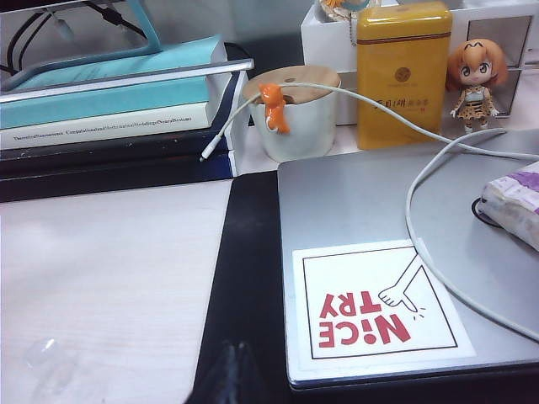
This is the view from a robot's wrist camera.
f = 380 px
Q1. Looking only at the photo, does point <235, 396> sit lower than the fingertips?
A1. Yes.

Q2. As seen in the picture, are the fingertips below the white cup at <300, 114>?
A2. Yes.

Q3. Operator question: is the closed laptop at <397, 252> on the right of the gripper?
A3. Yes.

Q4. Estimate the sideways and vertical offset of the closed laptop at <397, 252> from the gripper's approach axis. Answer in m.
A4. Shift 0.091 meters right and 0.088 meters down.

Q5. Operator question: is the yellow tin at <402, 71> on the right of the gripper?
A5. Yes.

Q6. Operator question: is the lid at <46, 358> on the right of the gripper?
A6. No.

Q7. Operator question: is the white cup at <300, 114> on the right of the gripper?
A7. Yes.

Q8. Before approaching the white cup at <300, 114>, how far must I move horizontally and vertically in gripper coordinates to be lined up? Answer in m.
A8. The gripper should go 0.028 meters right and 0.044 meters down.

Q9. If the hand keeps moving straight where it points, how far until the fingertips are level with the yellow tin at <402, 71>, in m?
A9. 0.323 meters.

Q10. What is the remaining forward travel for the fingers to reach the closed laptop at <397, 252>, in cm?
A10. About 14.8 centimeters along the axis.

